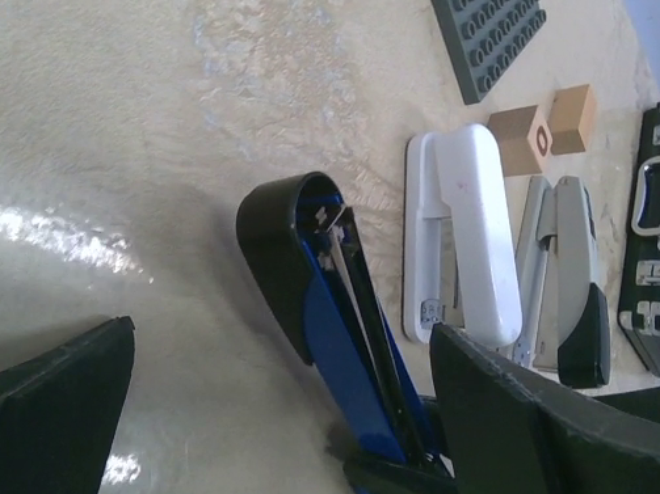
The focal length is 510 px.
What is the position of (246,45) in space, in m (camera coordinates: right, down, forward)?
(-0.030, -0.073, 0.184)

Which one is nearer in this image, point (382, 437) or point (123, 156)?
point (123, 156)

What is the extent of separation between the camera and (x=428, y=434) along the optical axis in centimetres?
19.2

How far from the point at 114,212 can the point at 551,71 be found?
0.382 metres

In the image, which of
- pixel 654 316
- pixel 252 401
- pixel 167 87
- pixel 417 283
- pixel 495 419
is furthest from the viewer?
pixel 654 316

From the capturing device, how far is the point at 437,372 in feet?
0.464

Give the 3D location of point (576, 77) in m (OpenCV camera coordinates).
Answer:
(0.218, -0.150, 0.459)

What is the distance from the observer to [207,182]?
17.1 cm

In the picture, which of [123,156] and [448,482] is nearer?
[123,156]

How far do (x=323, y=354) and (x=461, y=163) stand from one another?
0.395 ft

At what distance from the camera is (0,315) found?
12.4cm

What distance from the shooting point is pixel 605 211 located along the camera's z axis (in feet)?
1.729

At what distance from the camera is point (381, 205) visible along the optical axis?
0.244 meters

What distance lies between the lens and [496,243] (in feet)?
0.764

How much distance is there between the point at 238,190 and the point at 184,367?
6.3 centimetres

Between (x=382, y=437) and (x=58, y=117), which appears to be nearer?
(x=58, y=117)

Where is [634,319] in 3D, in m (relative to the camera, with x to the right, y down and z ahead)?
(0.321, 0.076, 0.548)

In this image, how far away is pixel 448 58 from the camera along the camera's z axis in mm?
291

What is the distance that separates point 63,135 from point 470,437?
12.9 cm

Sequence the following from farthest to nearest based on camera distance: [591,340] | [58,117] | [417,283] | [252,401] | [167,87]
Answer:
[591,340]
[417,283]
[252,401]
[167,87]
[58,117]

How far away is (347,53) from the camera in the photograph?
0.225 metres

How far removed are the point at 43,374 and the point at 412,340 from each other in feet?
0.617

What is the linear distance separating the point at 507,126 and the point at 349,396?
8.39 inches
